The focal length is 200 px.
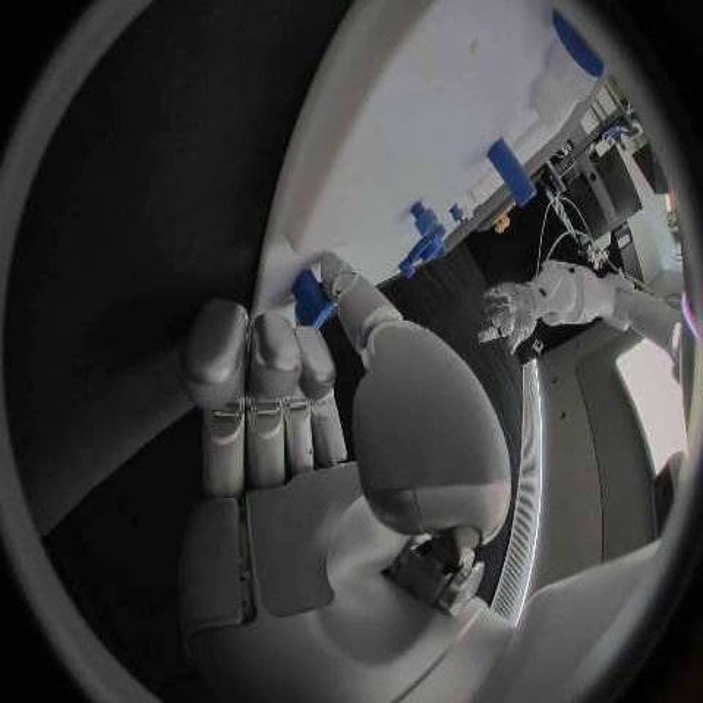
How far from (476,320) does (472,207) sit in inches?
67.02

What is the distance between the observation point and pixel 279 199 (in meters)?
0.062

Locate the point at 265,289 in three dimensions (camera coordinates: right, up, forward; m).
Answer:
(-0.046, 0.028, 0.107)

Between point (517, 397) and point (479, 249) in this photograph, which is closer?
point (517, 397)

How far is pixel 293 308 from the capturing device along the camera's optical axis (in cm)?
15.9

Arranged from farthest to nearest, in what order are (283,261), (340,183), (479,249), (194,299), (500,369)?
(479,249) > (500,369) > (283,261) > (194,299) > (340,183)

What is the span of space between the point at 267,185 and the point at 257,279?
0.046 metres

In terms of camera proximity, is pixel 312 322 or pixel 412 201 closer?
pixel 412 201

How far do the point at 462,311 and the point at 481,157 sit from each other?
1.669m

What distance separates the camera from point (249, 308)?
0.119 metres

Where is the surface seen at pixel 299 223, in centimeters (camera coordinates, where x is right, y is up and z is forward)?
(-1.6, 3.6, 6.3)

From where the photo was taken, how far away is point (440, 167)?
0.080 meters

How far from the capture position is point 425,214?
9.8 cm

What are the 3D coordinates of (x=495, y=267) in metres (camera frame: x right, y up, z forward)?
(2.016, 0.900, 2.131)

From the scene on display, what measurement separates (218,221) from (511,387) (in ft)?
8.044

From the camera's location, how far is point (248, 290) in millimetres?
105

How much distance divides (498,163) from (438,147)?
0.070 metres

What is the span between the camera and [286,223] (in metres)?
0.066

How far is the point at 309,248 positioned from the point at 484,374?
1755 mm

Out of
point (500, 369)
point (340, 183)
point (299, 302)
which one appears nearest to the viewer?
point (340, 183)

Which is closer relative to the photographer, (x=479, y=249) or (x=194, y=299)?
(x=194, y=299)

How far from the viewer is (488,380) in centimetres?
140.9

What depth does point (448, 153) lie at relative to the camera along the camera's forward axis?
0.231ft
